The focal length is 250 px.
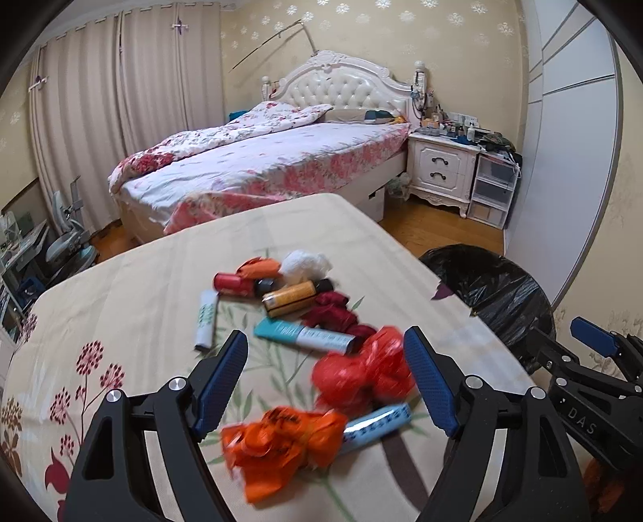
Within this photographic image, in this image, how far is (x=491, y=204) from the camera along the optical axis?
4.873ft

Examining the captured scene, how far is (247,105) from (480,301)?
3.434 meters

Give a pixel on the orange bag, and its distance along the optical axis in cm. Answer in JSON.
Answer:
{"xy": [281, 446], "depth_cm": 11.7}

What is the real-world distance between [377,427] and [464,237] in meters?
1.635

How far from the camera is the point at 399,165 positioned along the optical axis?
1.633 m

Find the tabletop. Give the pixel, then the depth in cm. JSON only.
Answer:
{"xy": [121, 289], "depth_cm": 27.9}

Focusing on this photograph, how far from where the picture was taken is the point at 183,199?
0.501m

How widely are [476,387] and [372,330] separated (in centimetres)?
13.0

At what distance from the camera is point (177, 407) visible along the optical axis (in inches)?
2.26

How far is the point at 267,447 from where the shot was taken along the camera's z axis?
4.32 inches

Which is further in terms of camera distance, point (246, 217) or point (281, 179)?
point (281, 179)

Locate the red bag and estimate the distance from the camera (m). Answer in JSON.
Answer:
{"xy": [362, 370], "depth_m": 0.155}

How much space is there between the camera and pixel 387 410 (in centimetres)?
14.8

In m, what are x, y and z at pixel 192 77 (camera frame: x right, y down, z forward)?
(-1.580, -2.294, 1.933)

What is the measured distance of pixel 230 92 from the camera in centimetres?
249.4

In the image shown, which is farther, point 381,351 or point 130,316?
point 130,316

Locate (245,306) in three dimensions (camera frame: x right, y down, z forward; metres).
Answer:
(-0.084, 0.039, 0.251)

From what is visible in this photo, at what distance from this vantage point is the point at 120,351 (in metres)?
0.196

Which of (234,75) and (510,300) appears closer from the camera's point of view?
(510,300)

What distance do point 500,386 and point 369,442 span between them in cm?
12.3
